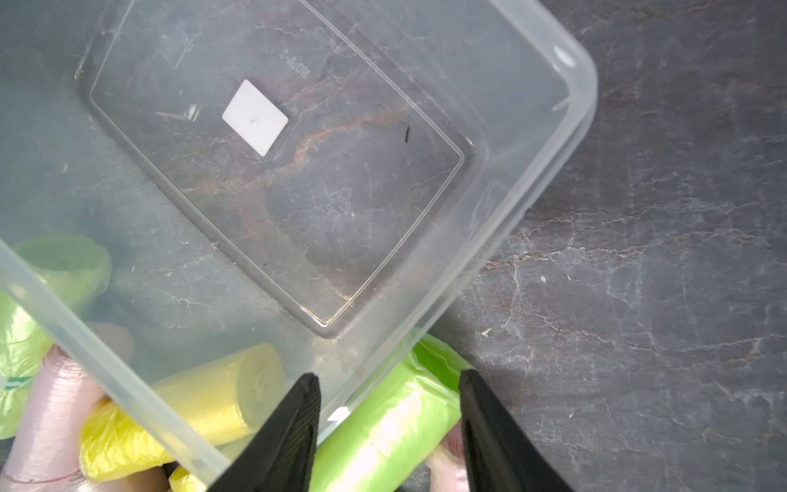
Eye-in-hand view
Q1. Tell me how far the end effector's fingertips are from the bright green roll @ (389, 434).
A. 8 centimeters
B. 16 centimeters
A1. A. 8 centimeters

Q2. the move, not forward, that aims the claw at the white sticker @ (255, 118)?
A. 9 centimeters to the right, 7 centimeters up
B. 9 centimeters to the right, 7 centimeters down
C. 9 centimeters to the left, 7 centimeters up
D. 9 centimeters to the left, 7 centimeters down
A2. C. 9 centimeters to the left, 7 centimeters up

Q3. Is the white sticker @ (255, 118) still farther away than 30 centimeters along the line the tool tip is pointing?
A. Yes
B. No
A3. B. No

